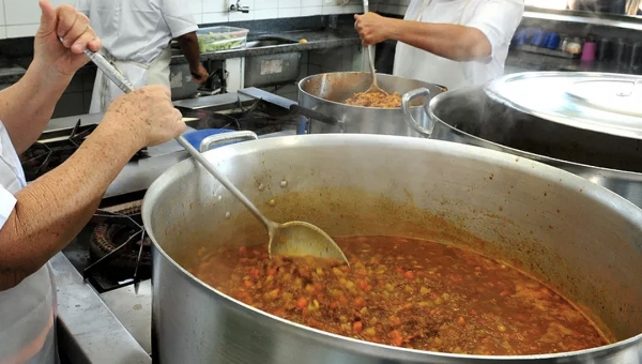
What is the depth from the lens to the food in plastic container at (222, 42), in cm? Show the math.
Opposite edges: (199, 42), (246, 38)
True size parallel to the image plane ≈ 32.7 cm
Apparent size = sqrt((246 - 199)^2 + (42 - 38)^2) = 47 px
Focal length ≈ 610 px
Depth = focal length * true size / apparent size = 610 * 32.7 / 47 = 424.4 cm
